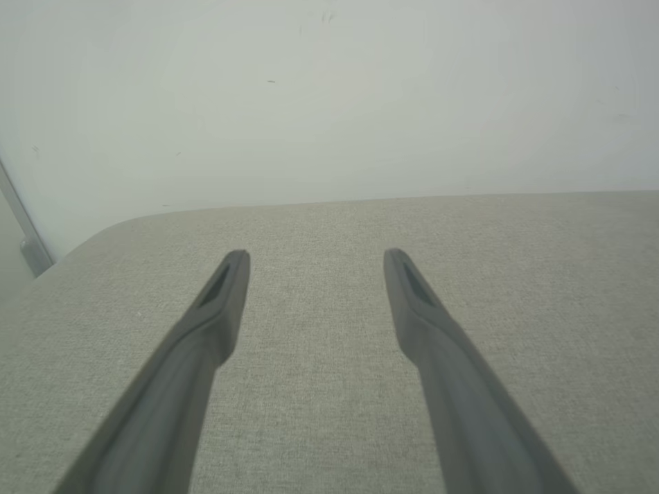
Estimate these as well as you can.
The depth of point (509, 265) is 323 mm.
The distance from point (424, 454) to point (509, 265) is 201 mm.
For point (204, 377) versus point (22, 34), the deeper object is point (22, 34).
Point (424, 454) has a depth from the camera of 196 mm.
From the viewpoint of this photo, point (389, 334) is 264 mm away.
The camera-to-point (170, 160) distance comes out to 684 mm.
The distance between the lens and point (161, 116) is 635 mm.
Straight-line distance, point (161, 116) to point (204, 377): 692 mm.
